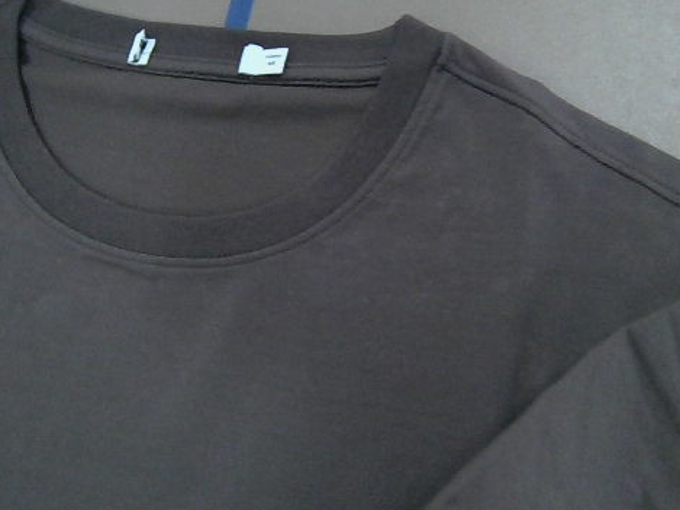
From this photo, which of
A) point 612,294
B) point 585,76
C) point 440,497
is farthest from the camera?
point 585,76

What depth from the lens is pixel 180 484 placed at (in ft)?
0.780

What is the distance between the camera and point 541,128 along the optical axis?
0.249m

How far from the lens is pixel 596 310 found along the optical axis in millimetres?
233

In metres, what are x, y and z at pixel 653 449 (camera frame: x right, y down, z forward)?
(0.099, 0.062, 0.215)

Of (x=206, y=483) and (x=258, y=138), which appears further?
(x=258, y=138)

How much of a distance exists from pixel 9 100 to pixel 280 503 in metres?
0.200

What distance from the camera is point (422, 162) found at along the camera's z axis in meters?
0.254

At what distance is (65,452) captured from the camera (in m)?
0.246

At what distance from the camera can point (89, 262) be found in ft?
0.858

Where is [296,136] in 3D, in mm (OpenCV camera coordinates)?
(-17, -47, 264)

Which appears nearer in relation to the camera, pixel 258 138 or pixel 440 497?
pixel 440 497

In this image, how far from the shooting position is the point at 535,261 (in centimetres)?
23.9

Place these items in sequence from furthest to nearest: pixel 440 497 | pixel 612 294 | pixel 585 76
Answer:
pixel 585 76
pixel 612 294
pixel 440 497

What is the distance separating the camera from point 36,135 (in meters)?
0.278

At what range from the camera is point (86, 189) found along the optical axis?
269 millimetres

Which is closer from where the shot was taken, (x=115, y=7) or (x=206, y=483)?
(x=206, y=483)

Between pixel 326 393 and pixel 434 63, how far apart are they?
5.20 inches

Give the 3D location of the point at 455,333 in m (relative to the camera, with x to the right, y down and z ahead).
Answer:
(0.041, 0.028, 0.236)

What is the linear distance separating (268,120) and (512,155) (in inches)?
3.77

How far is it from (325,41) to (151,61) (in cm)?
7.4

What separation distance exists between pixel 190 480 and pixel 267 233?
0.092 meters

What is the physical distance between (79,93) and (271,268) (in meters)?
0.116
